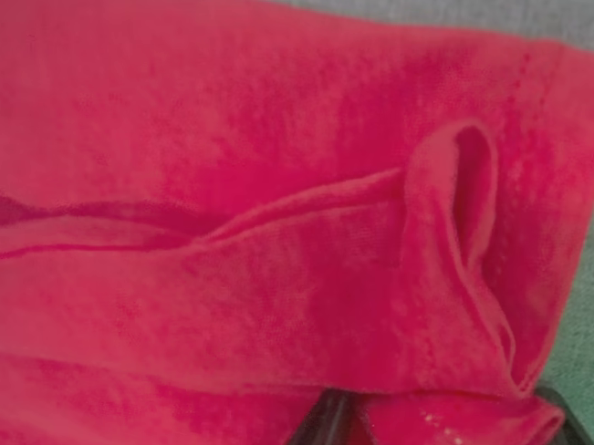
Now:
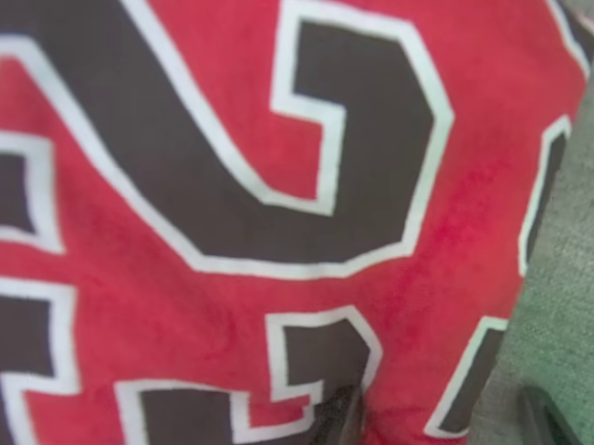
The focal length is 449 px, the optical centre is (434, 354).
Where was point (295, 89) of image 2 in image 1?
out of view
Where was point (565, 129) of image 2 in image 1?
moved
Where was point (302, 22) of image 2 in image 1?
out of view
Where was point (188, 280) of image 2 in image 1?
moved
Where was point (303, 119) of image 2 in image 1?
out of view
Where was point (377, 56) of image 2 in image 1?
out of view
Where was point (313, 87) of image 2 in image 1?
out of view
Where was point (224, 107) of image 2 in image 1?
out of view
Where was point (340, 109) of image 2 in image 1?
out of view
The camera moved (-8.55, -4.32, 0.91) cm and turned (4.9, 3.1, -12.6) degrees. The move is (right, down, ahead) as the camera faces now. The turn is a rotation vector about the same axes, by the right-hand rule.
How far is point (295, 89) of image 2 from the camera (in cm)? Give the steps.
Match in image 1: out of view, so can't triangulate
Depth by eye ≈ 6.0 cm
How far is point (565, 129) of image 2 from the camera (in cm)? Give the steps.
Match in image 1: it moved, so can't triangulate
Depth by eye ≈ 7.4 cm
